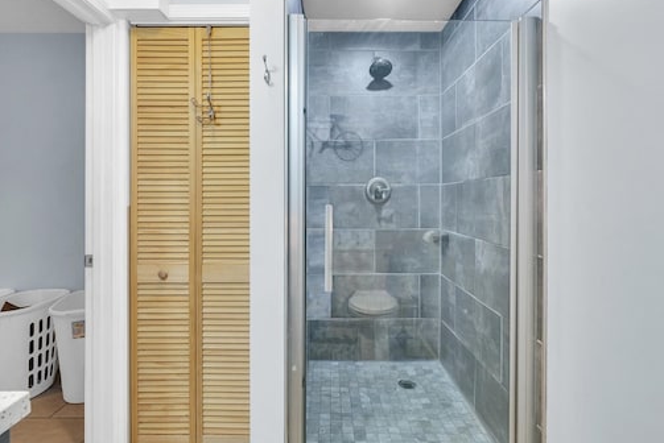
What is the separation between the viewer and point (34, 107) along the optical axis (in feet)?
8.61

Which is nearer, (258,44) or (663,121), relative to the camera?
(663,121)

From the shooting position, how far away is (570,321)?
1427 mm

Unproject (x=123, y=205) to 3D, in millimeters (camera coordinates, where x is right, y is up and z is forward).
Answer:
(-1032, 83, 1989)

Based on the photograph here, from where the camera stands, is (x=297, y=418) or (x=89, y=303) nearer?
(x=297, y=418)

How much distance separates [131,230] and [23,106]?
1463mm

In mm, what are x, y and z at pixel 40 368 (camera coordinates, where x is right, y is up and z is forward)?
(-1792, -900, 2494)

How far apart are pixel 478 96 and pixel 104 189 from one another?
1.73 meters

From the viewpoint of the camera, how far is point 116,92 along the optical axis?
75.7 inches

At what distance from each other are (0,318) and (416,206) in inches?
93.4

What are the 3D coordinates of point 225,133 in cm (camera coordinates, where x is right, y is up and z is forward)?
(-54, 44, 203)

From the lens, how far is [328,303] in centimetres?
168

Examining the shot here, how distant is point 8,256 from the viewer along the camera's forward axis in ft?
8.73

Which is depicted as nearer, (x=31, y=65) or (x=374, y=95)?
(x=374, y=95)

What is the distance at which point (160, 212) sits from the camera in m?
2.04

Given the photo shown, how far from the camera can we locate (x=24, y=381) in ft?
7.81

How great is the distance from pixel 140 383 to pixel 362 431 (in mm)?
1142

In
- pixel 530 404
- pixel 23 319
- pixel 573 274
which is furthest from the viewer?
pixel 23 319

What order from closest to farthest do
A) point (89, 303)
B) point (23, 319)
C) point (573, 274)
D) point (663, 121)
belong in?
1. point (663, 121)
2. point (573, 274)
3. point (89, 303)
4. point (23, 319)

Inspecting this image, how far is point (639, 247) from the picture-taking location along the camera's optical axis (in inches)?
43.9

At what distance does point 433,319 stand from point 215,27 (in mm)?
1708

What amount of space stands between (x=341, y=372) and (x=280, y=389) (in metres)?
0.32

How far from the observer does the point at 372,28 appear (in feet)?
5.28
